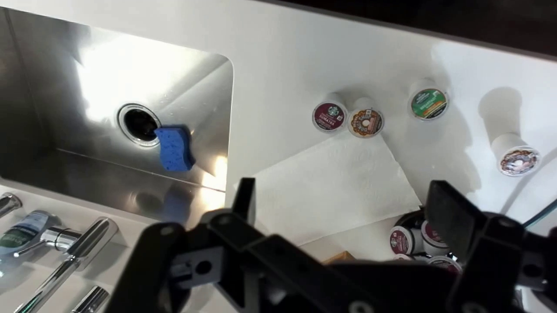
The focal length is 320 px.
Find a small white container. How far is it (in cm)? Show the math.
Location: (519, 158)
Opposite edges: (501, 172), (524, 142)
Size in pixels = √((524 − 501)² + (172 − 142)²) = 38 px
Physical size ≈ 4.7 cm
Distance from the camera = focal length × physical size / size in pixels = 320 × 4.7 / 38 = 39.6 cm
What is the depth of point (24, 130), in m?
0.834
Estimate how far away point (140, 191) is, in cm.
82.6
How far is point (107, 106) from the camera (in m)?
0.772
